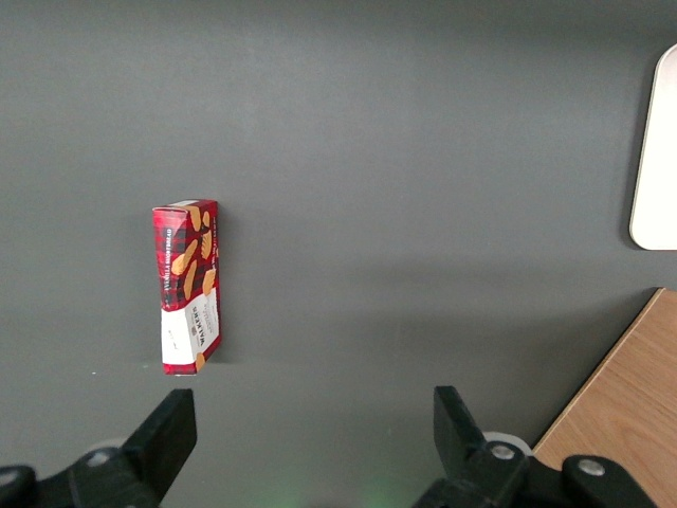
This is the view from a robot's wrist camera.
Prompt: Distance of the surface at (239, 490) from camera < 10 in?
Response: Nope.

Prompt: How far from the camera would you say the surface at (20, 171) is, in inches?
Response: About 20.3 in.

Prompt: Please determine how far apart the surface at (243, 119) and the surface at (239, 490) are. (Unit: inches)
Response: About 21.9 in.

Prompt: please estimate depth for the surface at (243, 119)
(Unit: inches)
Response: About 19.9 in.

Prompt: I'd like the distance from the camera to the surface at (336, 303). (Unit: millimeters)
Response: About 566 mm.

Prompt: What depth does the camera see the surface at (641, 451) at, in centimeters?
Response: About 45.6 cm.

